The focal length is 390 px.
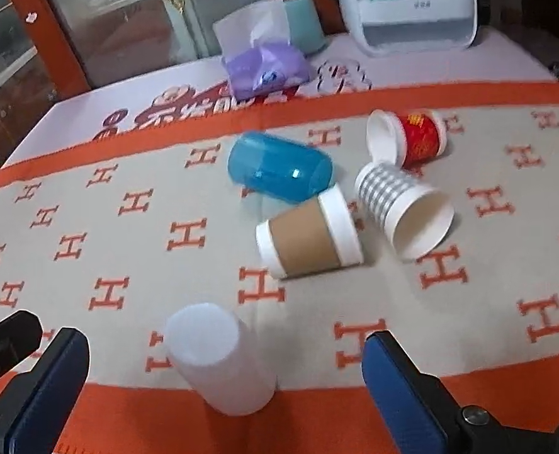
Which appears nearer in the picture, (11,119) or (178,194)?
(178,194)

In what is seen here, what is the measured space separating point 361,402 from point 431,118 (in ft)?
1.071

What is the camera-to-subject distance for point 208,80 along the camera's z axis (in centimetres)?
76.0

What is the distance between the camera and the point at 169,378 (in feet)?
1.068

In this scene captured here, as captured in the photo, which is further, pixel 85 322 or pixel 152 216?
pixel 152 216

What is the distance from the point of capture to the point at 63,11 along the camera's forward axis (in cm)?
75.6

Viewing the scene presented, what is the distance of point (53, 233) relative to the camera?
0.507 metres

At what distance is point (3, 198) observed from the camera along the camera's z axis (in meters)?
0.619

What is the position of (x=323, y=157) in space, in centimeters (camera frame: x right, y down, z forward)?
(4.9, -7.7, 42.1)

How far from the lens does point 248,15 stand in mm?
586

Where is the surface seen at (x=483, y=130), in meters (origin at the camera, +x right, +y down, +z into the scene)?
(0.295, -0.137, 0.486)

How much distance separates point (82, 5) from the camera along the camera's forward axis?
0.758 m

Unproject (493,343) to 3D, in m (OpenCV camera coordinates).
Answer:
(0.191, 0.098, 0.290)

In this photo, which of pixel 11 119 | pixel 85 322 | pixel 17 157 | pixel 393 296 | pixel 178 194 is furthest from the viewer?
pixel 11 119

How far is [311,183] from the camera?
0.421 metres

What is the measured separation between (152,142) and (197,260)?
0.297 m

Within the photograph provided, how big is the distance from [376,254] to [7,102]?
194.7cm

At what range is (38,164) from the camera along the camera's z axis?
67.8cm

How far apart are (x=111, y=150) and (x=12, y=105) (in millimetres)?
1475

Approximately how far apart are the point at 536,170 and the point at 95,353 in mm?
564

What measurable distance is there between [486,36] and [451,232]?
0.617 m

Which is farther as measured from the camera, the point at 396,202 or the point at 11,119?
the point at 11,119

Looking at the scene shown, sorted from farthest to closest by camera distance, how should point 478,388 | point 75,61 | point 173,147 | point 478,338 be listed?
point 75,61 → point 173,147 → point 478,338 → point 478,388
